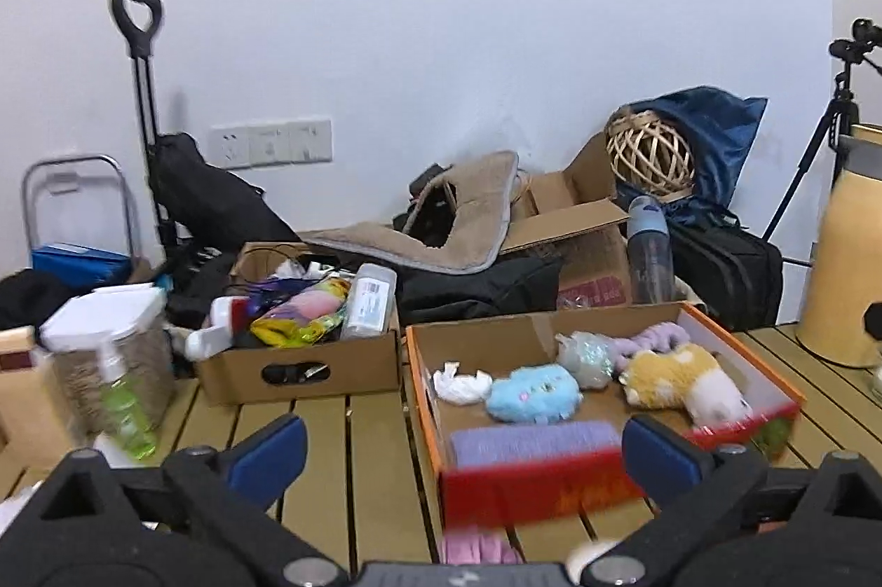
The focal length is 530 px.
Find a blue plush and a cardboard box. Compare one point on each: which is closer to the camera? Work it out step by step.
Blue plush: pixel (540, 394), depth ≈ 46.9 cm
Cardboard box: pixel (350, 366), depth ≈ 51.8 cm
Comparison: 46.9 < 51.8
Closer to the camera: blue plush
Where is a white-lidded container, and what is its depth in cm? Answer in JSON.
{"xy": [124, 315], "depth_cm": 42.8}
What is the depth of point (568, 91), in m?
1.062
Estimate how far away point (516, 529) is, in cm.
36.5
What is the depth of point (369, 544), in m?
0.351
